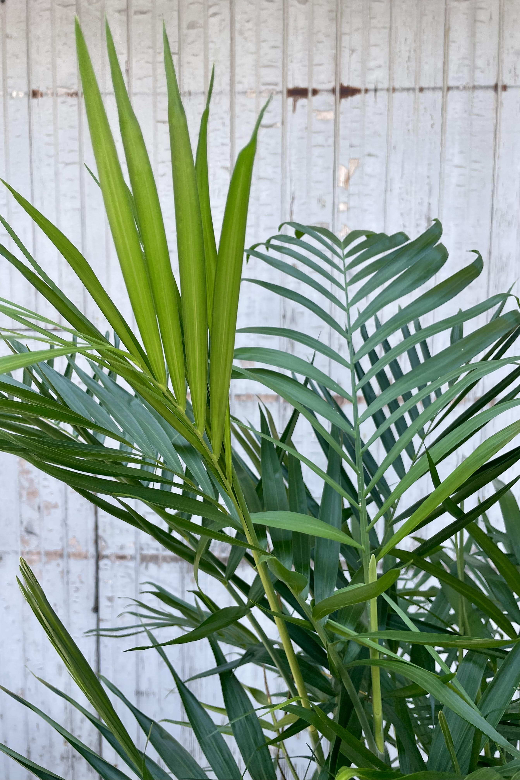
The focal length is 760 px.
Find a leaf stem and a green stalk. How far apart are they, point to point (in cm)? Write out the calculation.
Leaf stem: at (277, 620), depth: about 67.0 cm
Green stalk: at (366, 547), depth: about 64.4 cm
Difference in the image plane: about 10.3 cm
Depth difference = 67.0 - 64.4 = 2.6 cm
Total distance = sqrt(difference in the image plane^2 + depth difference^2) = sqrt(10.3^2 + 2.6^2) = 10.6 cm
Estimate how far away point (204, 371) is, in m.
0.492
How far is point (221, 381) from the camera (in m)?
0.489
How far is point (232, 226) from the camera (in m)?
0.448
